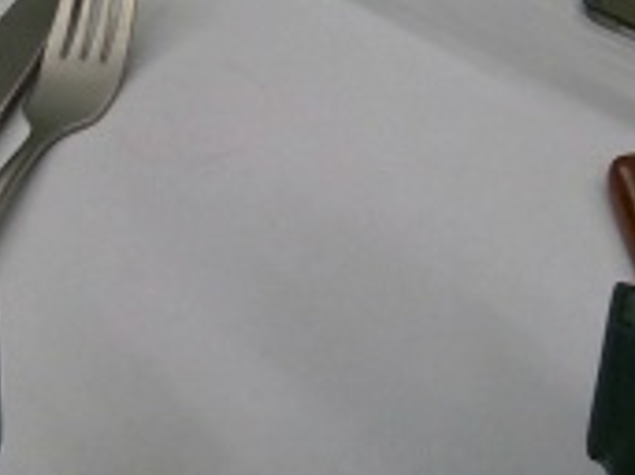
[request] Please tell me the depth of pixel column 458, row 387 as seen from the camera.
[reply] 15.0 centimetres.
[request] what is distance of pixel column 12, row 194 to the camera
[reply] 18.1 centimetres.
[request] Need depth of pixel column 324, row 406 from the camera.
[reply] 14.7 centimetres.
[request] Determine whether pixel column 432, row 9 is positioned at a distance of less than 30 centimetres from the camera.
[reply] Yes.
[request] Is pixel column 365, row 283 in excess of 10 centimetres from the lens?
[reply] Yes.
